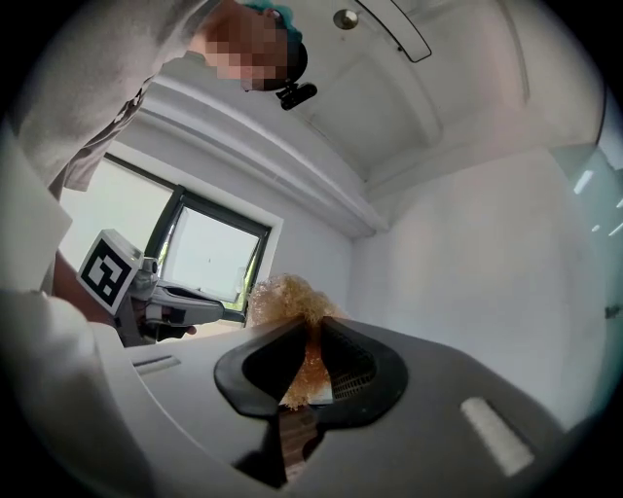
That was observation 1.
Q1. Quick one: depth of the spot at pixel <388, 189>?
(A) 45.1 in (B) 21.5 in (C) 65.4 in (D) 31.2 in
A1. (C) 65.4 in

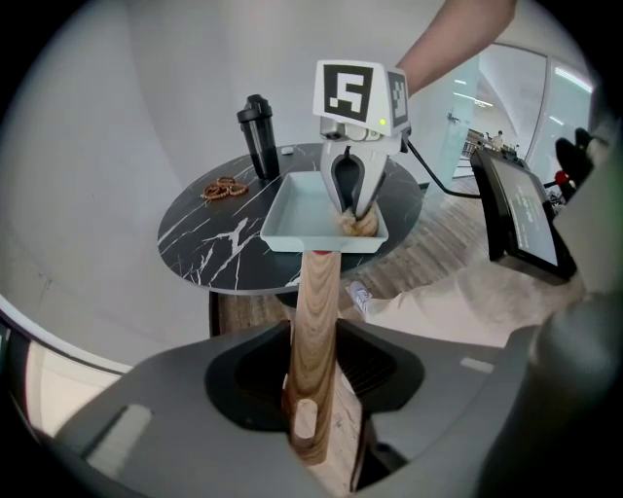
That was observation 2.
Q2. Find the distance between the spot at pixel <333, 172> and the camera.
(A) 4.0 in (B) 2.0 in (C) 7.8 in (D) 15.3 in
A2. (C) 7.8 in

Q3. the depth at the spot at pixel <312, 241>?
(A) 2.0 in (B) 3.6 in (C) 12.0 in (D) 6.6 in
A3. (D) 6.6 in

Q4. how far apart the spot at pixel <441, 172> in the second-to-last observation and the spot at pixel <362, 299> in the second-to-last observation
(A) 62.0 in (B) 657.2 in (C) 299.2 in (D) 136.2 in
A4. (A) 62.0 in

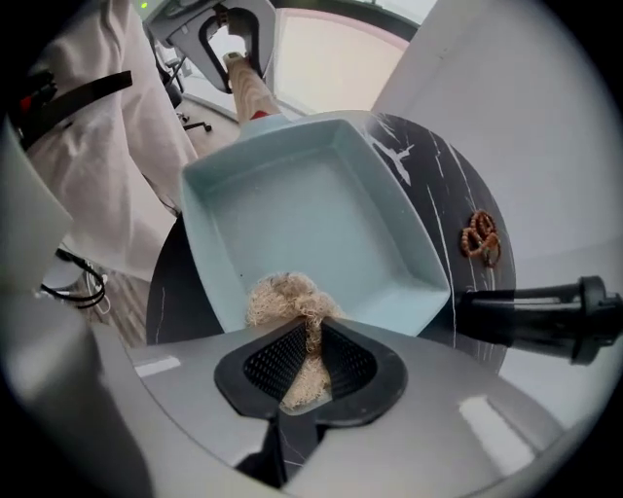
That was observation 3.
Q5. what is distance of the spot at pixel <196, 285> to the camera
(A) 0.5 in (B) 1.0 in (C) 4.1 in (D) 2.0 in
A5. (C) 4.1 in

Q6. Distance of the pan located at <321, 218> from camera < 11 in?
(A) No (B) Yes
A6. (B) Yes

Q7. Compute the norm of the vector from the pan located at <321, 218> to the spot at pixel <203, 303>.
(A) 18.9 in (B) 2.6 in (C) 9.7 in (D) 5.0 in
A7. (D) 5.0 in

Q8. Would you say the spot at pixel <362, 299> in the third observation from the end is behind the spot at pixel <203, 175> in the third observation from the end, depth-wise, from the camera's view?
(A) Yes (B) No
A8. (A) Yes

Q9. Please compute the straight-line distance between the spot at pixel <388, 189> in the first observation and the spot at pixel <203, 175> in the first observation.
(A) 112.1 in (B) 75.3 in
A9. (B) 75.3 in

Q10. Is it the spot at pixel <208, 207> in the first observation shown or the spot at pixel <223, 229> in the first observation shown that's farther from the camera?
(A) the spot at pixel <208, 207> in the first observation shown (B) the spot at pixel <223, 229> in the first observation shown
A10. (B) the spot at pixel <223, 229> in the first observation shown

